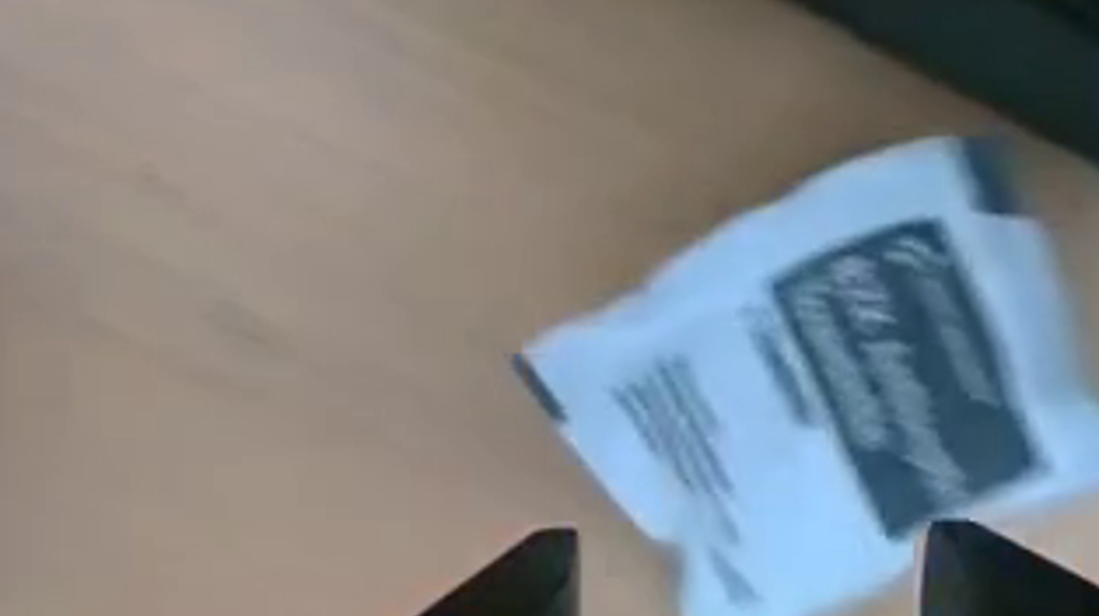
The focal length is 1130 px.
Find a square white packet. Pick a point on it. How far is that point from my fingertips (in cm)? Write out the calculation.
Where the fingertips would meet: at (751, 567), depth ≈ 10.9 cm
Square white packet: at (824, 397), depth ≈ 12.4 cm
Forward = object depth - fingertip depth = 12.4 - 10.9 = 1.5 cm
Right of the fingertips ≈ 0.9 cm
Down from the fingertips ≈ -1.6 cm
Total distance = sqrt(forward^2 + right^2 + down^2) = sqrt(1.5^2 + 0.9^2 + (-1.6)^2) = 2.4 cm
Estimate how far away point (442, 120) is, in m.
0.117
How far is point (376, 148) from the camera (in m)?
0.117
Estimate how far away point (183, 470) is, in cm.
12.9
